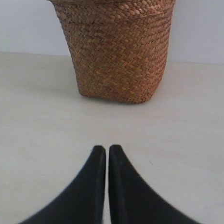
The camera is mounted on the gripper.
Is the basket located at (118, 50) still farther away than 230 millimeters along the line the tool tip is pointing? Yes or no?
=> yes
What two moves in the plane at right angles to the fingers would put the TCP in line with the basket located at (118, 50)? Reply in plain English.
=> It needs 19 millimeters to the right and 7 millimeters up.
